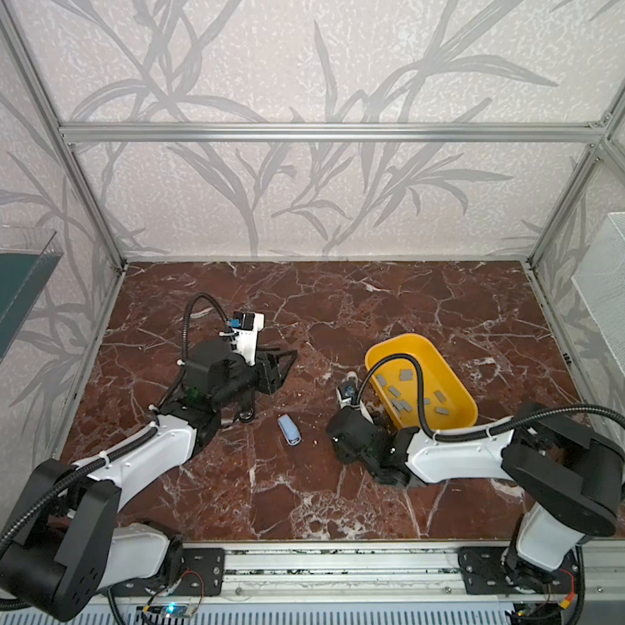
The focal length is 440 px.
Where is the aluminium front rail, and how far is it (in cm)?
(612, 570), 77.3 cm
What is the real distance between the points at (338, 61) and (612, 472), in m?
0.820
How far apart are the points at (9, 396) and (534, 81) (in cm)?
122.6
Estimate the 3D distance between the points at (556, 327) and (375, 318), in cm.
47.5
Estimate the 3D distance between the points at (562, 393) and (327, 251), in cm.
68.7
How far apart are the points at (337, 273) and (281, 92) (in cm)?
48.3
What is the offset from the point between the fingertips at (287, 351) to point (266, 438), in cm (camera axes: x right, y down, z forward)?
-4.8, 18.9, 6.3
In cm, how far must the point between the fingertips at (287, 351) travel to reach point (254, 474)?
25.5
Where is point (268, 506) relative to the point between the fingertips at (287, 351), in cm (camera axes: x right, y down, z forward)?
-3.5, 29.0, -2.1
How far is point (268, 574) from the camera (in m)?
0.770
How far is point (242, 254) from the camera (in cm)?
126.9
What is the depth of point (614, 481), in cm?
47.1
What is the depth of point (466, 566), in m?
0.758
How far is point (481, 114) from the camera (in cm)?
96.0
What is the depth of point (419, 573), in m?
0.772
